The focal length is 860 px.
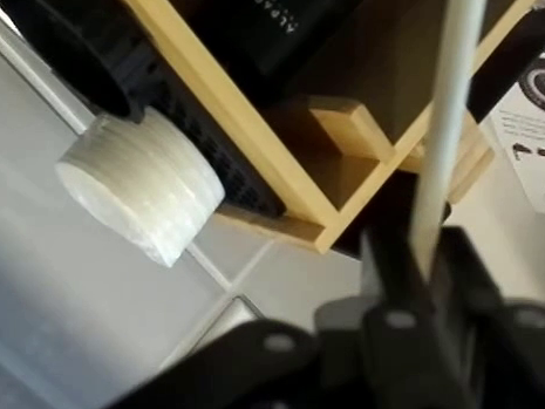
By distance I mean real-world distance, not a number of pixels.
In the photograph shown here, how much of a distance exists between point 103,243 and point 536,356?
33.4 cm

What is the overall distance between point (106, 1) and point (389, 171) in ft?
0.43

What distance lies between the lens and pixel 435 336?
0.410 ft

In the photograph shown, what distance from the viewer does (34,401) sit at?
16.63 inches

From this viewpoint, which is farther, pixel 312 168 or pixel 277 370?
pixel 312 168

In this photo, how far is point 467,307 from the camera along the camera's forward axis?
0.458 ft

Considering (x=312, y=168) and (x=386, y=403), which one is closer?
(x=386, y=403)

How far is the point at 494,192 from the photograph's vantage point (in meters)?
0.57

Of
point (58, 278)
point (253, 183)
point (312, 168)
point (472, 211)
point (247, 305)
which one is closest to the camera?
point (253, 183)

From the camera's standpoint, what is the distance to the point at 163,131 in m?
0.33

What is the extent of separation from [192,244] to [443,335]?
325 mm

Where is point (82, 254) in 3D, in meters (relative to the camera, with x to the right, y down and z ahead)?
(-0.094, 0.025, 0.426)

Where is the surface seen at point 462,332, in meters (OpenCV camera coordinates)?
(0.031, 0.021, 0.141)

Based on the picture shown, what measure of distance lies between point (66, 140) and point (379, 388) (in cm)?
33.0

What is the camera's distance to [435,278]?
6.14 inches

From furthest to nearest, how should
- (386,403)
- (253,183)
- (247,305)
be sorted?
(247,305), (253,183), (386,403)

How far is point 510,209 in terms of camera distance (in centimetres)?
57.7

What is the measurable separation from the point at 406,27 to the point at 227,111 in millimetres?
139

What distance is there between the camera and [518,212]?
1.907ft

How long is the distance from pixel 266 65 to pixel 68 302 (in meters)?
0.16

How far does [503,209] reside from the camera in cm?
57.3

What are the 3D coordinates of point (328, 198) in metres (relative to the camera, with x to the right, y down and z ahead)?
(0.022, -0.002, 0.339)

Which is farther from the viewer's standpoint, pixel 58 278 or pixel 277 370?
pixel 58 278
